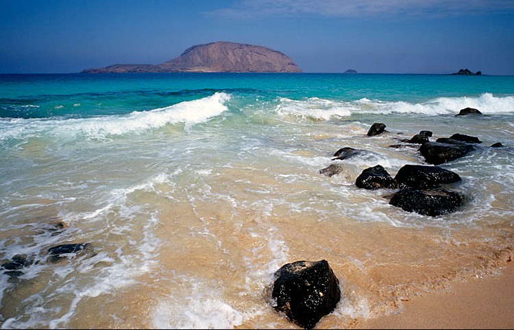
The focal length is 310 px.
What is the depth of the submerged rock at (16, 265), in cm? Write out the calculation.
Endpoints: (5, 274), (30, 257)
True size ≈ 36.4 cm
Size in pixels = √((30 - 5)² + (274 - 257)²) = 30 px
Depth = focal length · true size / size in pixels = 310 · 36.4 / 30 = 376.1 cm
